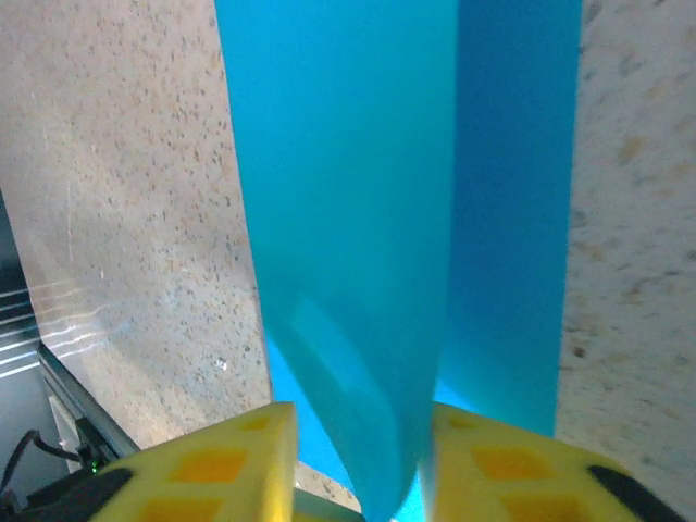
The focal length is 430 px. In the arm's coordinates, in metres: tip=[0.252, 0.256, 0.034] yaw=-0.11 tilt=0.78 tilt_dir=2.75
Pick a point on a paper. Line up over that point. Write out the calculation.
Paper: pixel (359, 218)
Where the gripper would land: (420, 381)
Gap right in the picture ≈ -0.021 m
Gap up in the picture ≈ 0.041 m
Picture right, in the arm's axes = (cos(yaw), sin(yaw)) = (cos(-0.11), sin(-0.11)) = (0.994, -0.110)
Picture up, in the arm's axes = (-sin(yaw), cos(yaw)) = (0.110, 0.994)
Move = gap right × picture right + gap up × picture up = -0.021 × (0.994, -0.110) + 0.041 × (0.110, 0.994) = (-0.016, 0.043) m
Goal = tip + move = (0.252, 0.256) + (-0.016, 0.043) = (0.236, 0.299) m
Distance to move = √((-0.016)² + 0.043²) = 0.046 m
Lined up before the move (within 0.02 m)? 0.046 ≥ 0.02, so no
